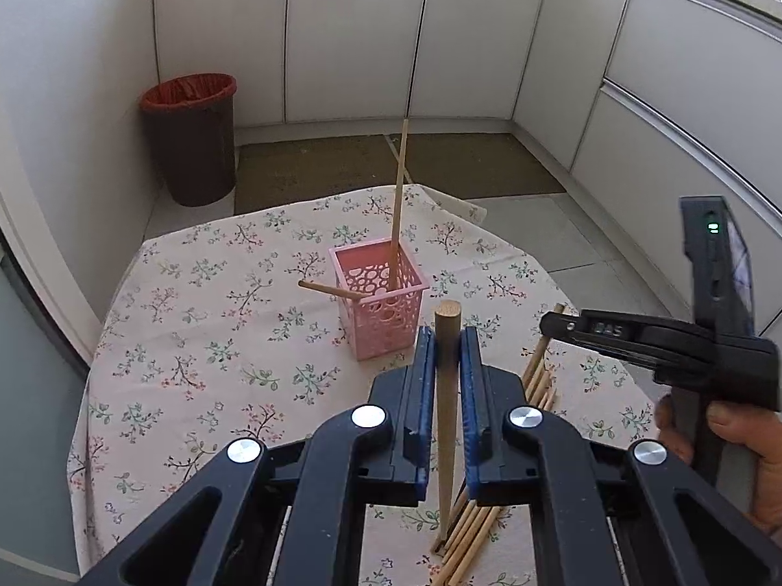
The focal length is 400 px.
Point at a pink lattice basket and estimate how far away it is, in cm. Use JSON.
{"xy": [379, 325], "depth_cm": 37.6}
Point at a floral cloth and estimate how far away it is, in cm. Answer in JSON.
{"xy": [214, 349], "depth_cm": 37.0}
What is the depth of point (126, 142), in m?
0.678
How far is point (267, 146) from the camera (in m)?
1.158
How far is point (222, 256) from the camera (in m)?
0.462
